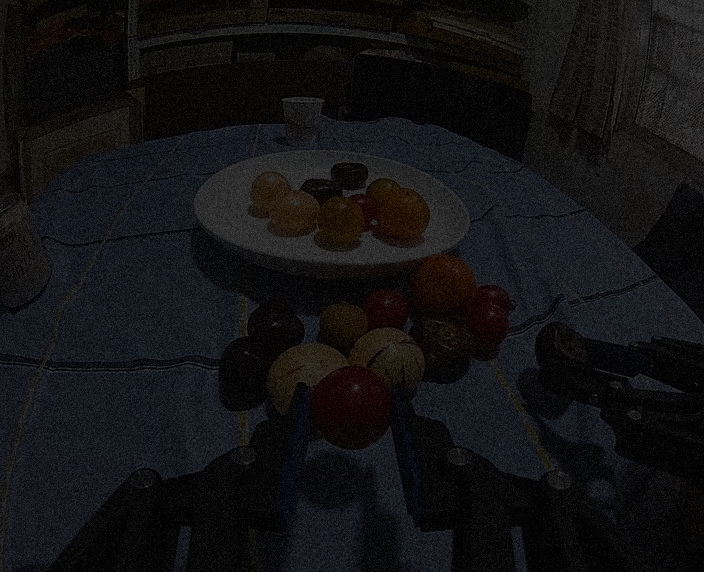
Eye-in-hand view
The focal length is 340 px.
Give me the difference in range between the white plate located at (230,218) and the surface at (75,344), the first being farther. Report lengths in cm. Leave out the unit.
12.0
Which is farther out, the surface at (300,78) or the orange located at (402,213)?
surface at (300,78)
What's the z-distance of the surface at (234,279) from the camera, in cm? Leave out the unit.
24.4
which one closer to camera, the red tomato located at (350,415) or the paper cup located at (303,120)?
red tomato
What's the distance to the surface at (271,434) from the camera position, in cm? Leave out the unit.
8.7
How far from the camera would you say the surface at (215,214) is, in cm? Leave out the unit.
28.0
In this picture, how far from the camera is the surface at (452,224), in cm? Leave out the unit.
30.3
